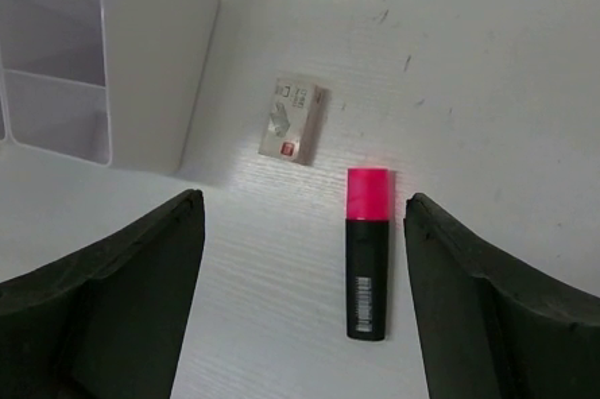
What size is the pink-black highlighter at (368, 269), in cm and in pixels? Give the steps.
Actual size ≈ 10.3 cm
Opposite edges: (368, 169), (368, 340)
Apparent size = 340 - 169 = 171 px
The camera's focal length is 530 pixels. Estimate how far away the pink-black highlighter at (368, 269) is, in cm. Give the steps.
Distance from the camera = focal length * actual size / apparent size = 530 * 10.3 / 171 = 31.9 cm
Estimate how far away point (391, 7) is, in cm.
35.6
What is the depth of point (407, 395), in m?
0.32
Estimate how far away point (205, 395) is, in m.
0.36
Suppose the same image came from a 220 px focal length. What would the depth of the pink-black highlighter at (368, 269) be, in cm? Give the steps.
Distance from the camera = focal length * actual size / apparent size = 220 * 10.3 / 171 = 13.3 cm
